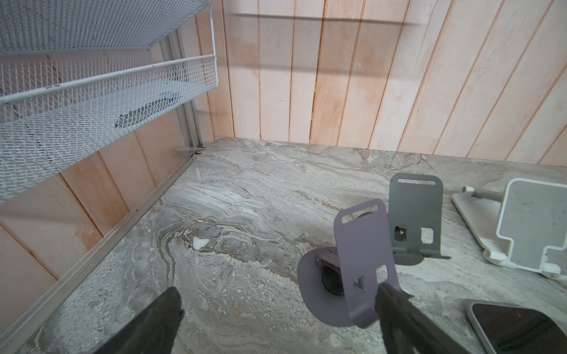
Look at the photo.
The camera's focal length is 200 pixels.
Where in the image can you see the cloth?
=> Can't see any cloth.
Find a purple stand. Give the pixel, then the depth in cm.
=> column 362, row 260, 16.6 cm
